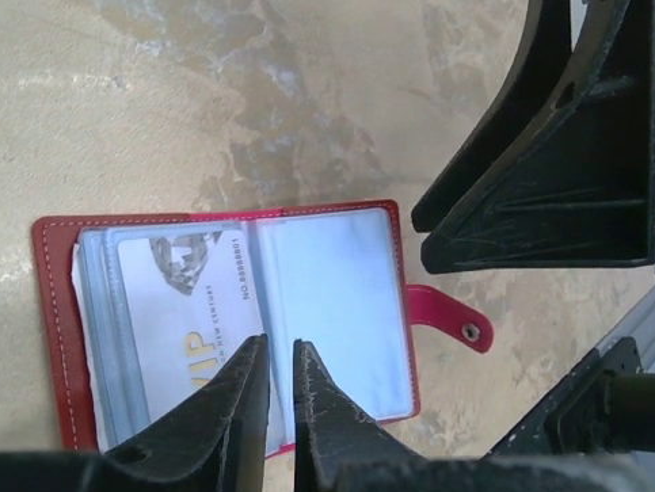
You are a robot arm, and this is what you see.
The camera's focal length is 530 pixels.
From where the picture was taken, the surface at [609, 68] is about 17.6 cm away.
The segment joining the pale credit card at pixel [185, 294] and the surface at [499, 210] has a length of 12.1 cm.
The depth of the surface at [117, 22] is 20.2 cm.
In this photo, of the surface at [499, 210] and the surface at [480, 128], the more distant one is the surface at [480, 128].
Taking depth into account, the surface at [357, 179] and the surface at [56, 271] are 16.3 cm apart.
